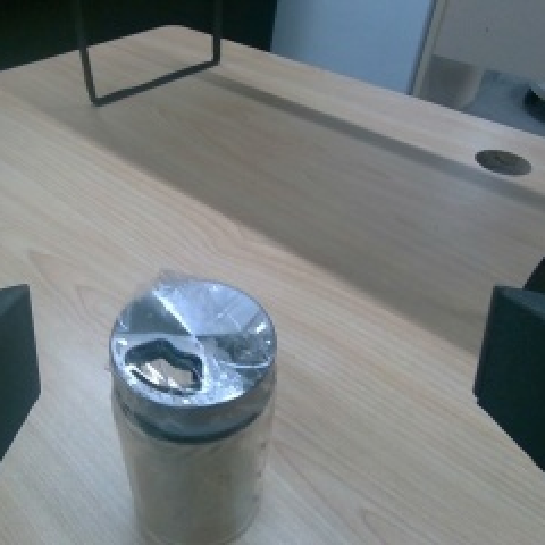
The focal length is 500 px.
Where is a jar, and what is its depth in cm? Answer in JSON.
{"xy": [194, 409], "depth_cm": 16.3}
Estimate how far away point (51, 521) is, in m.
0.234
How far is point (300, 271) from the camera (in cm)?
37.0
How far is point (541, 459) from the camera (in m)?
0.082
